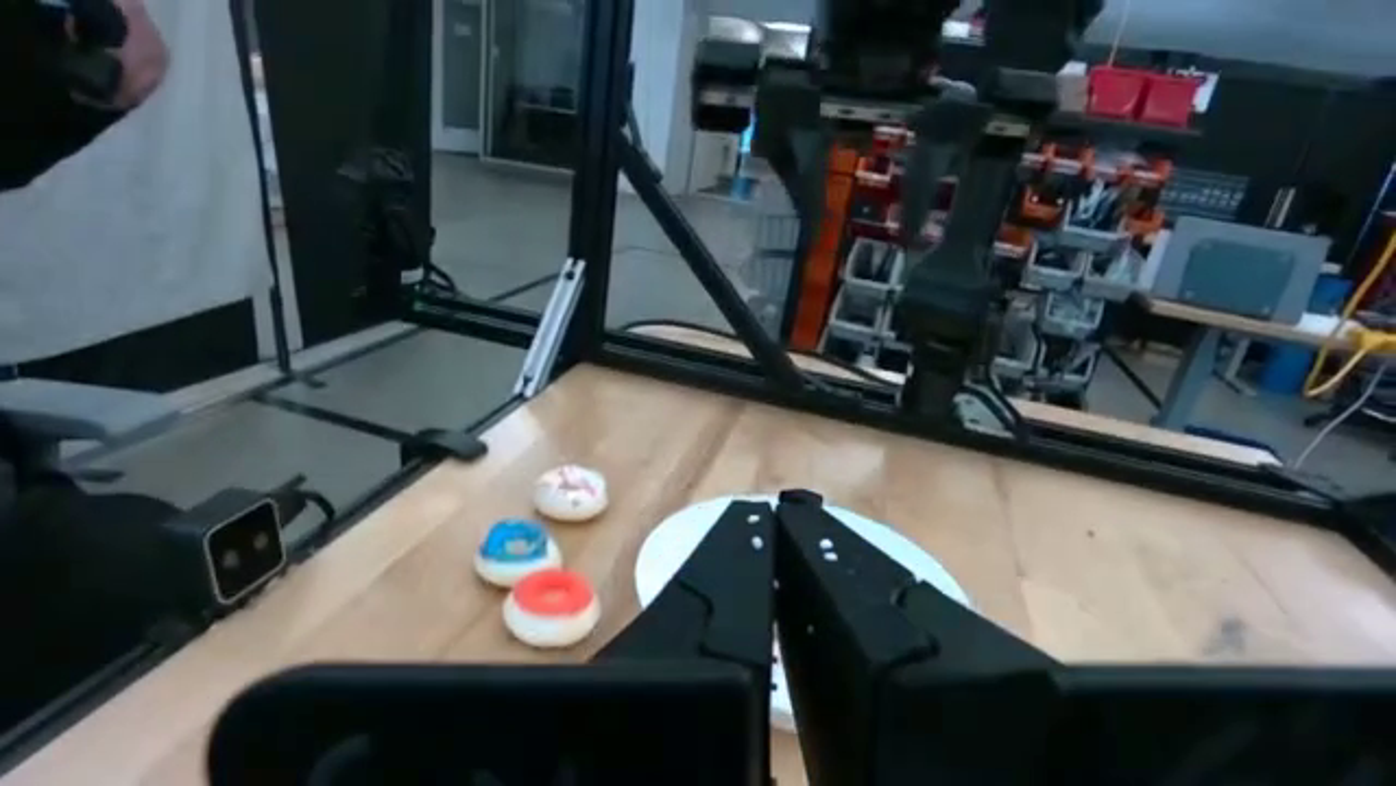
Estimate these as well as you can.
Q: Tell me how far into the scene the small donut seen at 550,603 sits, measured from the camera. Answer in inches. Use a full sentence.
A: In camera coordinates, the small donut seen at 550,603 has a depth of 14.5 in.
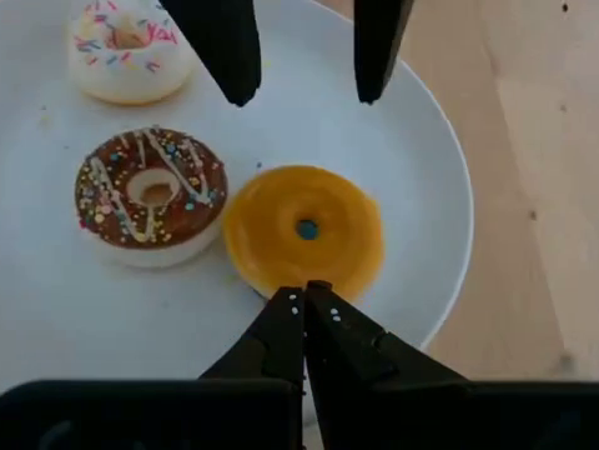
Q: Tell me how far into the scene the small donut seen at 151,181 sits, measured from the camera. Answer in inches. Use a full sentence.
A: In camera coordinates, the small donut seen at 151,181 has a depth of 5.0 in.
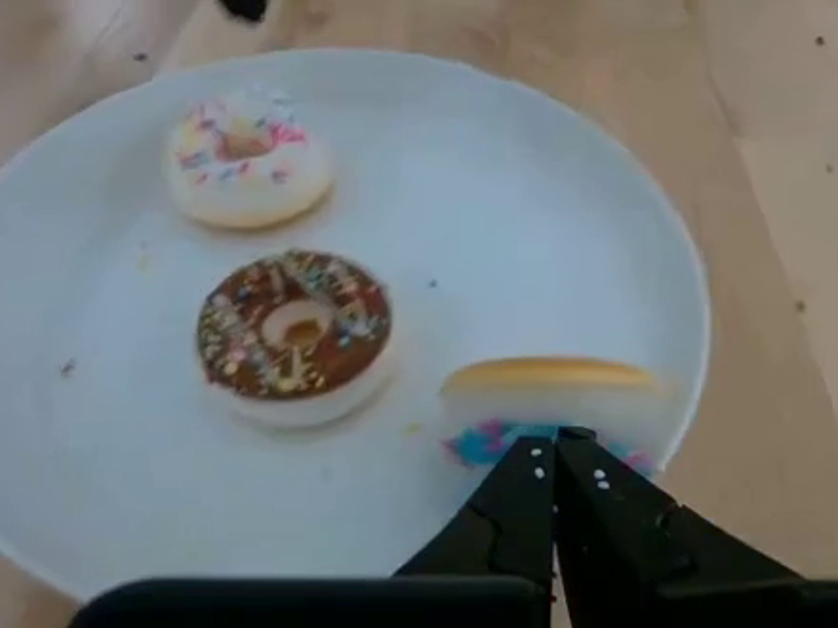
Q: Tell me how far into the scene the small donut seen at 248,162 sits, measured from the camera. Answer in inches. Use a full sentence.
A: In camera coordinates, the small donut seen at 248,162 has a depth of 7.0 in.
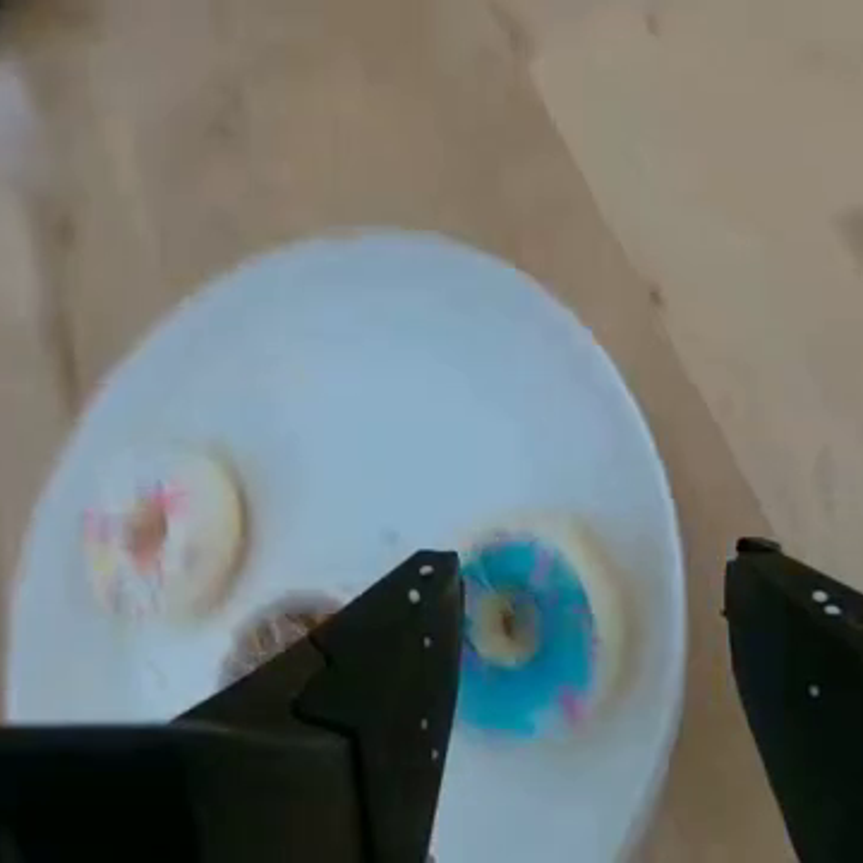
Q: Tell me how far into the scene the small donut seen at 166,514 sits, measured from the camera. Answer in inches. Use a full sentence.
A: In camera coordinates, the small donut seen at 166,514 has a depth of 9.2 in.
